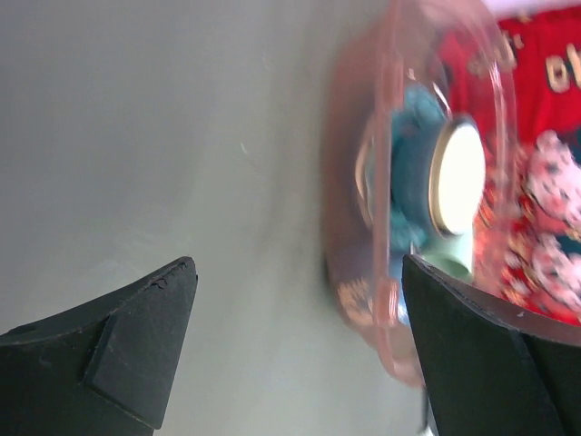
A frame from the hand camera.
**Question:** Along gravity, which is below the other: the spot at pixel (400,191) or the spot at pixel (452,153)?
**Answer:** the spot at pixel (400,191)

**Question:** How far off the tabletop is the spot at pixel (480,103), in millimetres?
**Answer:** 68 mm

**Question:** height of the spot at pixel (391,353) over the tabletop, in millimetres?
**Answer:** 110 mm

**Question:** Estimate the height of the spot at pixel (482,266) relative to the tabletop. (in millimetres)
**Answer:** 94 mm

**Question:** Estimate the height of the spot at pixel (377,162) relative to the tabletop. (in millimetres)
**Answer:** 95 mm

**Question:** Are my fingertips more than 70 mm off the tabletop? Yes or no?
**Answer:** yes

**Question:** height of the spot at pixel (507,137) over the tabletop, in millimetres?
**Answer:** 105 mm

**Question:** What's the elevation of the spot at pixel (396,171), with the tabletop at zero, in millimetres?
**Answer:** 60 mm

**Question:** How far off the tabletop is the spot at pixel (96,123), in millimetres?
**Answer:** 0 mm

